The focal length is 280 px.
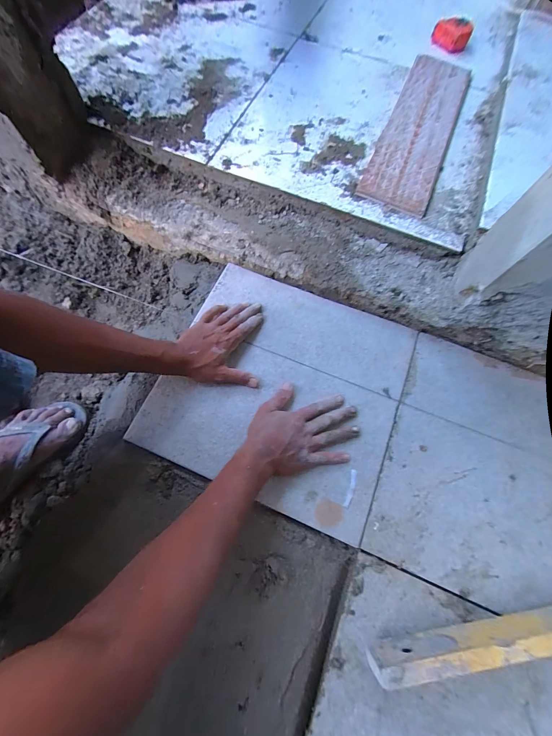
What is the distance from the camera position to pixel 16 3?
0.41 m

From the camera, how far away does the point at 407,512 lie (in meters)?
0.43

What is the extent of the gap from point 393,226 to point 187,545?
584 millimetres

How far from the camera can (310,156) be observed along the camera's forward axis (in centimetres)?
56.7

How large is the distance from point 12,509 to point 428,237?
0.86 metres

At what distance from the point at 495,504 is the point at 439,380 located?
211 millimetres

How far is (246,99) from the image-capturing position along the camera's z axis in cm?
62.7

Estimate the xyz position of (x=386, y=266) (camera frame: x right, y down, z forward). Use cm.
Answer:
(21.3, -19.5, 54.3)

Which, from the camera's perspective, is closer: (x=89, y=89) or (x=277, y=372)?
(x=277, y=372)

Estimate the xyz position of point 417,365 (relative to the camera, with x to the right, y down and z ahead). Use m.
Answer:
(0.261, -0.005, 0.518)

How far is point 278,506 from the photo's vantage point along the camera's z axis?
42.8 cm

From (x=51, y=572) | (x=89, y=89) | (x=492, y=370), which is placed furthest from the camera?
(x=89, y=89)

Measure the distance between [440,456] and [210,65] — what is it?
96.4 cm

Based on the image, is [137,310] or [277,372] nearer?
[277,372]

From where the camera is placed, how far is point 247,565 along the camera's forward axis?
407 millimetres

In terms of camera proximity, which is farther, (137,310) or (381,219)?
(137,310)

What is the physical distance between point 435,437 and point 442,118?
0.70 metres

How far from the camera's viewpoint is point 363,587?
39.5 cm

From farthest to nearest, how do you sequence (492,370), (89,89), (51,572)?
(89,89) → (492,370) → (51,572)

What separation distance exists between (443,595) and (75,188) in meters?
0.96

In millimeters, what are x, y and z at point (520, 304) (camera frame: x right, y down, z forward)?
(352, -92, 406)

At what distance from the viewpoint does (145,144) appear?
0.56 m

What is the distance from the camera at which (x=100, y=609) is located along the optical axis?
223 mm
